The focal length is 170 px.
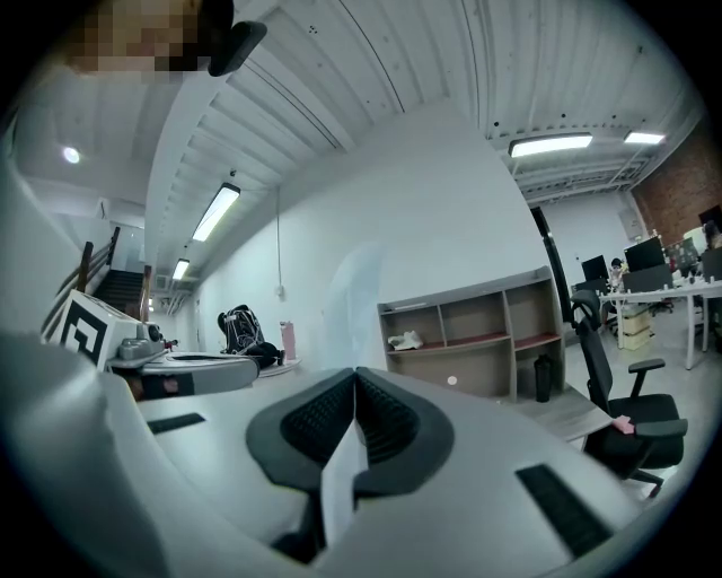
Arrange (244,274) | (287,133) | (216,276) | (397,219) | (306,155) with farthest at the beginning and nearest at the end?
(216,276)
(244,274)
(306,155)
(287,133)
(397,219)

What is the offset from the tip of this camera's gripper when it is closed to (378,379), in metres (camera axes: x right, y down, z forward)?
(0.018, 0.001, -0.016)

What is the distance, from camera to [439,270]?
2.937 feet

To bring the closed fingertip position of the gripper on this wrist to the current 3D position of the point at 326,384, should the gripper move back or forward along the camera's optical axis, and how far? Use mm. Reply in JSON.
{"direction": "back", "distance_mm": 24}

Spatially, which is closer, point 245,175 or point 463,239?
point 463,239

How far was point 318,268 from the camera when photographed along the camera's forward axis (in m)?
1.334

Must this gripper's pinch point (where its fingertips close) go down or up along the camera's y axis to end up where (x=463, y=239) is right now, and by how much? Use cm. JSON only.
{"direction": "up", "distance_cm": 31.0}

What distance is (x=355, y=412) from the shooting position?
101mm

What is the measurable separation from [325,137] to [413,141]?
851 mm

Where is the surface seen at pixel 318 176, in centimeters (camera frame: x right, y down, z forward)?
(-39.0, -105.4, 145.1)

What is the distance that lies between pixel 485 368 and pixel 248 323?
5.166ft

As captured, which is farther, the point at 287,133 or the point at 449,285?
the point at 287,133

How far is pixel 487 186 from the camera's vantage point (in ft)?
2.538

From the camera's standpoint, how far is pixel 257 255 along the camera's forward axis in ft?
5.996

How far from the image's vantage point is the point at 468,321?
79.3 centimetres

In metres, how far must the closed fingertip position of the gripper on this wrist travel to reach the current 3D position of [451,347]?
0.782

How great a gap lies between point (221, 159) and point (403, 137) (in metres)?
1.738

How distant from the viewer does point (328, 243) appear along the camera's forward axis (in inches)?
51.37

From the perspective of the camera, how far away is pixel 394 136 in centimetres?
109.9

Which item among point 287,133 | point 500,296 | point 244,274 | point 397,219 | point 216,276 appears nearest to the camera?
point 500,296

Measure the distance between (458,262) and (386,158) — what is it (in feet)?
3.110

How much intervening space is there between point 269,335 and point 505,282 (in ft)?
6.428

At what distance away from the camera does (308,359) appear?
51.71 inches

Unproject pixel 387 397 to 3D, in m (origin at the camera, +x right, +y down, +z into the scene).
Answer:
(0.014, 0.056, 0.076)

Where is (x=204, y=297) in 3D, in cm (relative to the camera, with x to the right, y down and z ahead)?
(-332.3, 23.7, 292.6)

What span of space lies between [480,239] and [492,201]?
9.93 inches

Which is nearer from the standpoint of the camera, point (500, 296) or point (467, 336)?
point (500, 296)
